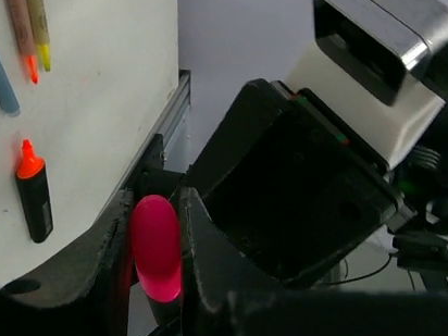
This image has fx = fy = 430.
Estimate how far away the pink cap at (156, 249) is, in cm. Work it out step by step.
Physical size ≈ 3.3 cm
Edge pixels: (152, 196), (161, 301)
Apparent size = √((161 − 152)² + (301 − 196)²) = 105 px
Distance from the camera = focal length × physical size / apparent size = 430 × 3.3 / 105 = 13.5 cm
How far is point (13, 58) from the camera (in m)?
0.309
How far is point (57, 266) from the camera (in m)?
0.079
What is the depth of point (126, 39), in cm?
51.5
